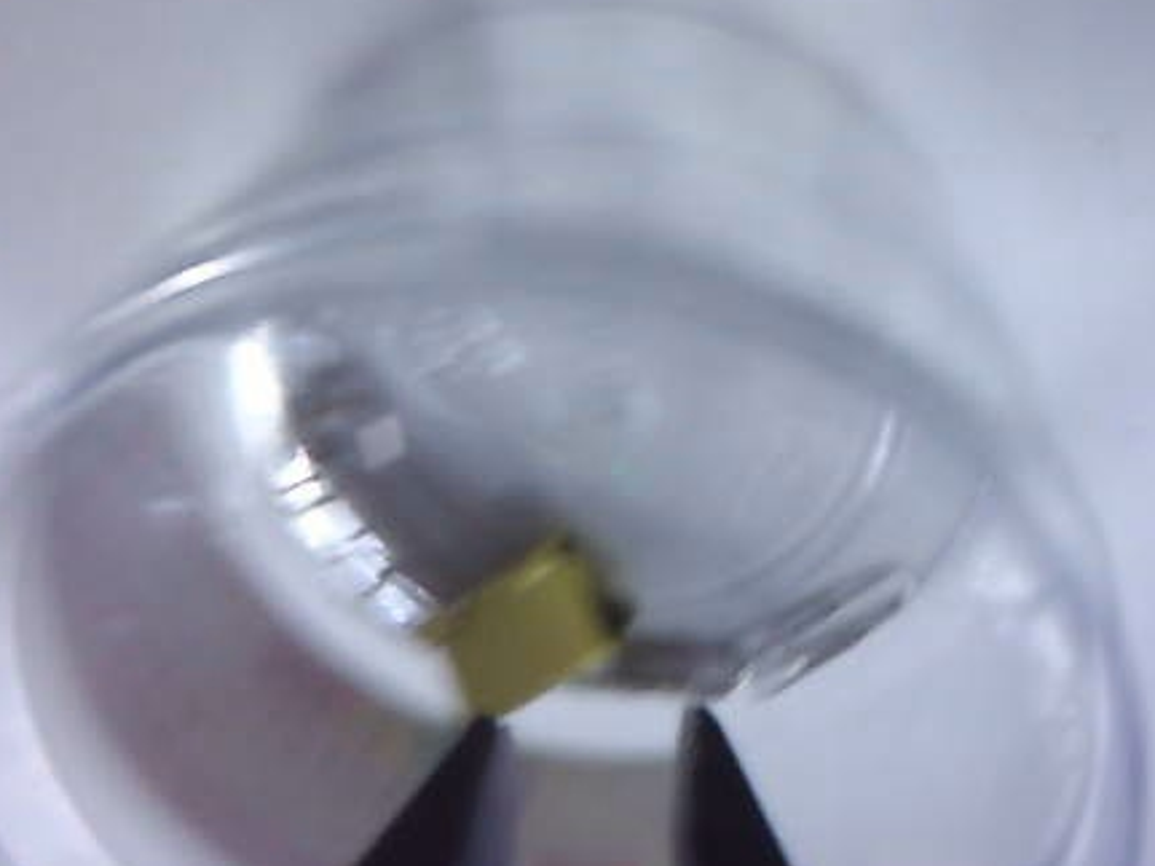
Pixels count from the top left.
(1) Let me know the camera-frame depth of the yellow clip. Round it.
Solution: 16cm
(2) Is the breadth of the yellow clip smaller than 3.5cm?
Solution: yes
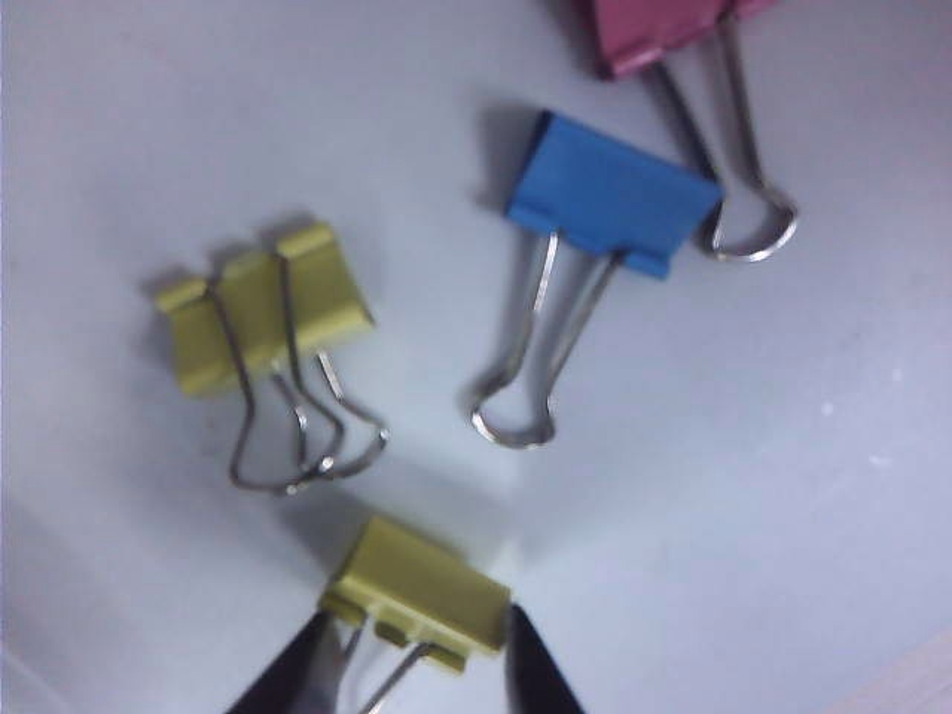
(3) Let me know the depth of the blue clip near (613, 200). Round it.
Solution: 9cm
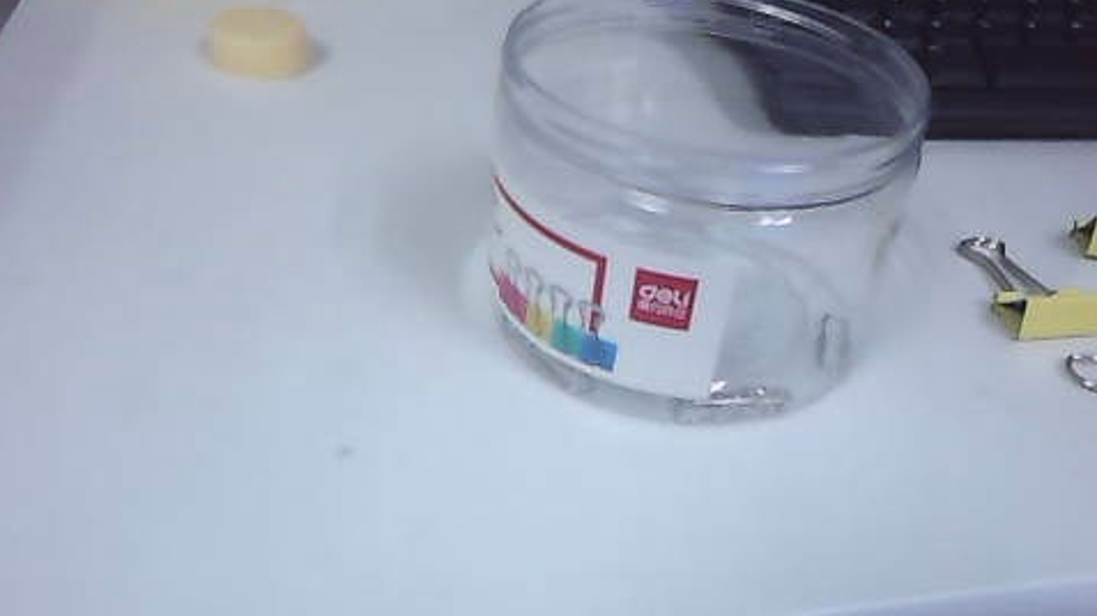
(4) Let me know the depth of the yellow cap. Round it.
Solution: 35cm
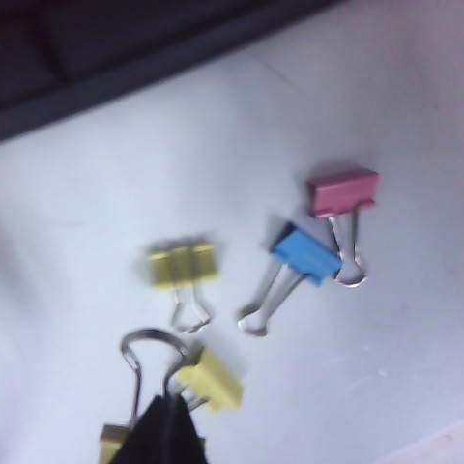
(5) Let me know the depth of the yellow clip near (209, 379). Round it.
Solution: 18cm
